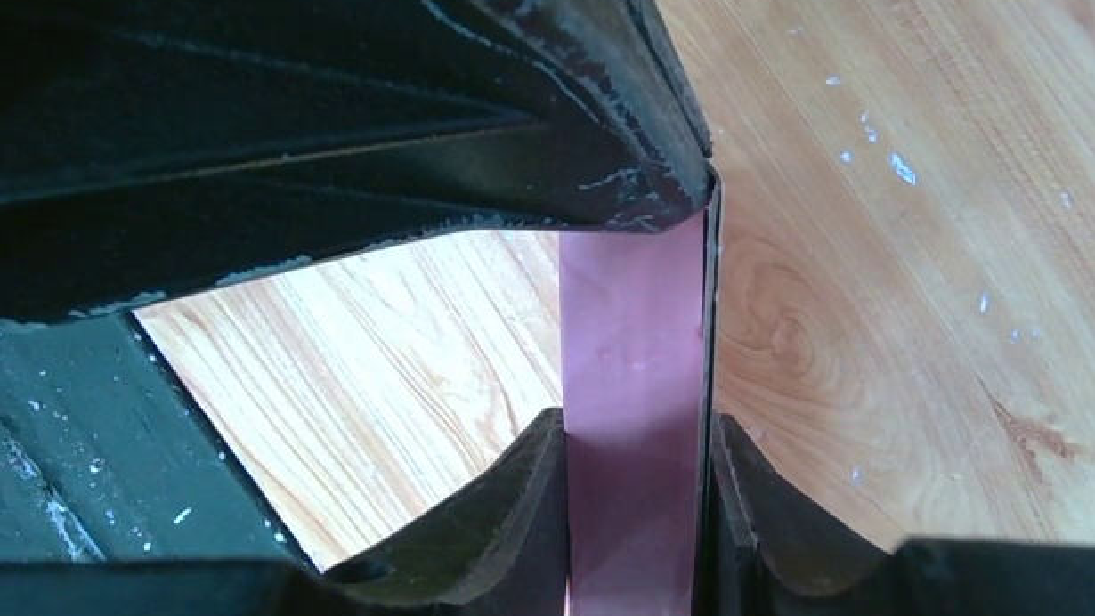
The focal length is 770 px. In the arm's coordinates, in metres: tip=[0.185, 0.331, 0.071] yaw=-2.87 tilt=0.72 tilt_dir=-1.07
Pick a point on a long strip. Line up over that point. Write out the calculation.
Long strip: at (632, 276)
Spot straight below the gripper: (656, 367)
Gap right in the image ≈ 0.011 m (measured in the arm's xy plane; from this camera angle, the point appears left of the landing spot)
Gap up in the image ≈ 0.033 m
Image right, in the arm's axes = (cos(yaw), sin(yaw)) = (cos(-2.87), sin(-2.87)) = (-0.963, -0.268)
Image up, in the arm's axes = (-sin(yaw), cos(yaw)) = (0.268, -0.963)
Move = gap right × image right + gap up × image up = 0.011 × (-0.963, -0.268) + 0.033 × (0.268, -0.963) = (-0.002, -0.035) m
New position = tip + move = (0.185, 0.331) + (-0.002, -0.035) = (0.183, 0.296) m
Distance to move = √((-0.002)² + (-0.035)²) = 0.035 m
Lined up before moving (within 0.02 m)? 0.035 ≥ 0.02, so no
